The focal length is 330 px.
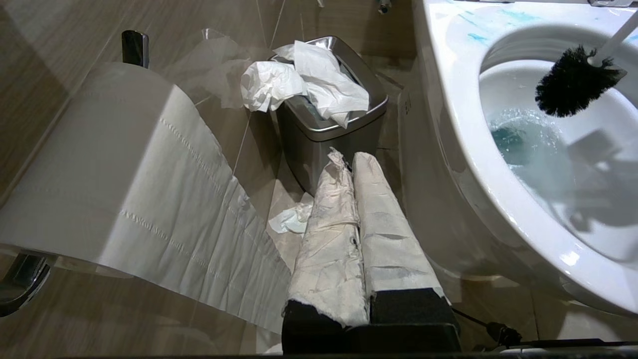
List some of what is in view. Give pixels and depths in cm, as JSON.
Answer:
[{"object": "toilet bowl", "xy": [448, 99], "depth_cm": 43.1}, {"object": "toilet paper roll", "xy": [99, 165], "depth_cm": 14.9}]

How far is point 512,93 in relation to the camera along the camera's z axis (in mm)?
581

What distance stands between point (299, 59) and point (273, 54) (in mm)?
58

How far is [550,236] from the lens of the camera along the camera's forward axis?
33.5cm

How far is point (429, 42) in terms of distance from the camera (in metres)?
0.49

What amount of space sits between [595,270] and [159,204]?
1.274 feet

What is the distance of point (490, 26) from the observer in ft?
1.63

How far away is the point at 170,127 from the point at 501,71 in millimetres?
558

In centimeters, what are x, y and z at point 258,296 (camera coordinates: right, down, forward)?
(-7.5, 13.9, 39.4)

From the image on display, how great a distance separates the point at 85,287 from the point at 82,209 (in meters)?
0.14

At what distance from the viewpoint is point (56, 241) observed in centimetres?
13.3

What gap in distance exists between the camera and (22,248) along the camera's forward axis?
132 millimetres

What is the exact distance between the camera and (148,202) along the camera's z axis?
0.542 feet

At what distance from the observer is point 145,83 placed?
0.558ft

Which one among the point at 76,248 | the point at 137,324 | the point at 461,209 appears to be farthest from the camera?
the point at 461,209

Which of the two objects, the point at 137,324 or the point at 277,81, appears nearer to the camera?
the point at 137,324

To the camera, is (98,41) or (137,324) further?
(137,324)

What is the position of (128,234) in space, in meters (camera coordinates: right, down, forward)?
(-0.090, 0.025, 0.153)
